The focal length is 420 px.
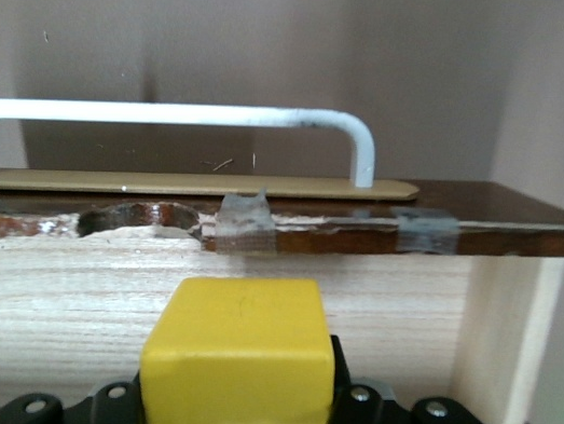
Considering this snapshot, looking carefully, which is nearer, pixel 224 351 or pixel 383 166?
pixel 224 351

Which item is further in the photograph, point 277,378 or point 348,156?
point 348,156

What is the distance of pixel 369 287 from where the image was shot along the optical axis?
0.234 m

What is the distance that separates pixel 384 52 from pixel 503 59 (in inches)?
3.51

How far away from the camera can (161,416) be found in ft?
0.364

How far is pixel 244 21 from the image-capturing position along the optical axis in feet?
0.953

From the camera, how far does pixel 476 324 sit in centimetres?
23.4

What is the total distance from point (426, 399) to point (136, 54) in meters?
0.284

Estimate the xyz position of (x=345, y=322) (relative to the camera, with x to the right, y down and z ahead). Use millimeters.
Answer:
(37, 63, 241)

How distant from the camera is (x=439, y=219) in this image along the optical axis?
0.496ft

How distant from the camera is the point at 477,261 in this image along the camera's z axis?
227 millimetres

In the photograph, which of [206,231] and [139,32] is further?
[139,32]

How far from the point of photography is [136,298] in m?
0.231

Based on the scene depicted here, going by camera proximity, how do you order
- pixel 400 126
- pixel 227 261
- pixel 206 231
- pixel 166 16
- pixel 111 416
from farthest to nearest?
pixel 400 126 > pixel 166 16 > pixel 227 261 > pixel 206 231 > pixel 111 416

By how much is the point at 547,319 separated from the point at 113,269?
0.220 meters

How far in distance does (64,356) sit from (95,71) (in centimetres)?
19.4

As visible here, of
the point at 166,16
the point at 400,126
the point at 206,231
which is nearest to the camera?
the point at 206,231

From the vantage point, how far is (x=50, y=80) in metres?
0.299

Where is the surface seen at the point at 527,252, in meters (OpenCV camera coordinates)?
(0.090, 0.015, 0.152)

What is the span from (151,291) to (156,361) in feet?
0.424

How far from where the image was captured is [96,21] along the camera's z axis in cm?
28.7

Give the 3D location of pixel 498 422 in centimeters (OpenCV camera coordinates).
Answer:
(11.6, 11.3, 22.4)

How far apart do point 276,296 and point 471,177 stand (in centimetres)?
25.5
